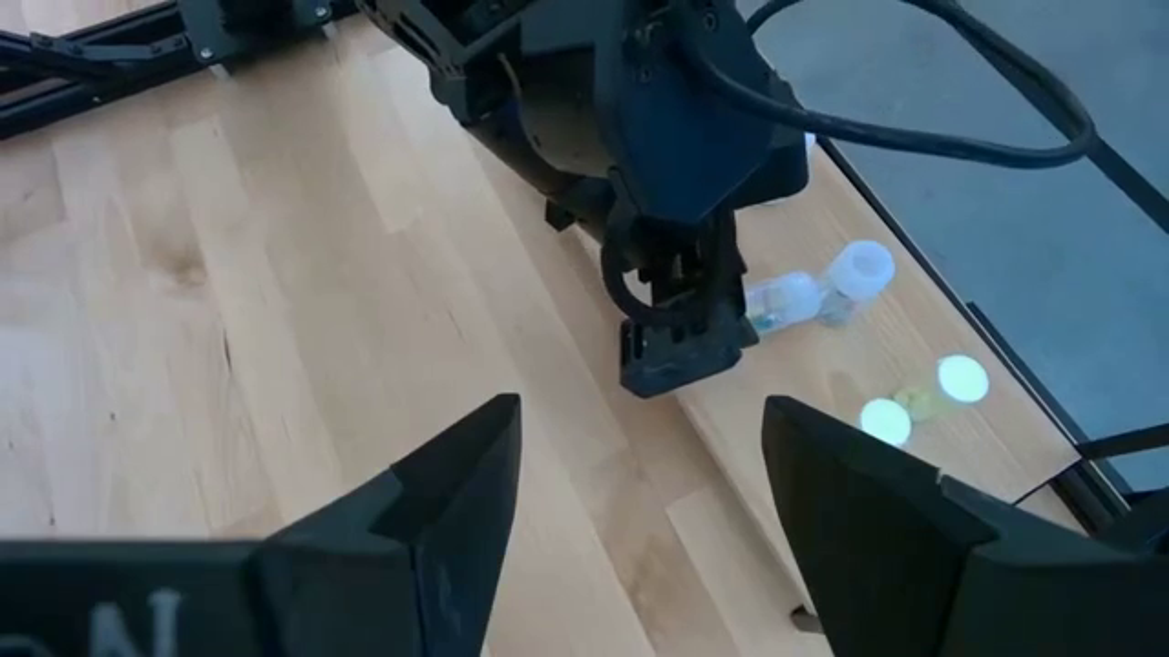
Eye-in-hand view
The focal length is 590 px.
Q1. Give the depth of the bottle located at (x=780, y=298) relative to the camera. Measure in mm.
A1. I'd say 380 mm.

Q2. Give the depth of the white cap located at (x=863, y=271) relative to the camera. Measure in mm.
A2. I'd say 347 mm.

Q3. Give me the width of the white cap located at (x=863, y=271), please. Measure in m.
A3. Around 0.036 m across.

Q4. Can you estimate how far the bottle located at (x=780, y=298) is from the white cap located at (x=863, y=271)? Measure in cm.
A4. Roughly 5.2 cm in a straight line.

